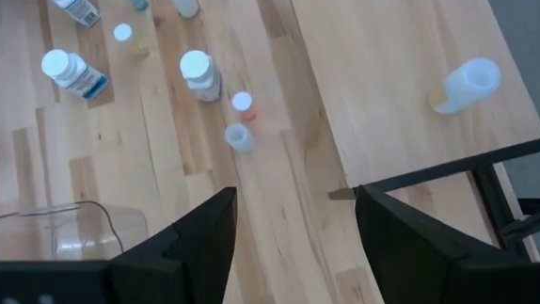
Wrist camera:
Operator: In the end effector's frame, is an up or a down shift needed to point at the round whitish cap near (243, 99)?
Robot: In the tool frame, the vertical direction toward the round whitish cap near (243, 99) is down.
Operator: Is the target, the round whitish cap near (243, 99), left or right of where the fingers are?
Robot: Aligning the TCP with the round whitish cap near (243, 99) requires a shift to the left.
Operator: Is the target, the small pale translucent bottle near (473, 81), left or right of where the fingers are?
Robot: Aligning the TCP with the small pale translucent bottle near (473, 81) requires a shift to the right.
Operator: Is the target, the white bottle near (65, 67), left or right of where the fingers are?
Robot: Aligning the TCP with the white bottle near (65, 67) requires a shift to the left.
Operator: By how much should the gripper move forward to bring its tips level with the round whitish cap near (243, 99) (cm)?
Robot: Only counting the approach direction, the round whitish cap near (243, 99) is forward of the fingertip plane by 31.2 cm.
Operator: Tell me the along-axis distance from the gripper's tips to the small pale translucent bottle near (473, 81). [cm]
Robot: Only counting the approach direction, the small pale translucent bottle near (473, 81) is forward of the fingertip plane by 15.4 cm.
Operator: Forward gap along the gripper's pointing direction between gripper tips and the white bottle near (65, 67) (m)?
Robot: The approach depth from the fingertips to the white bottle near (65, 67) is about 0.329 m.
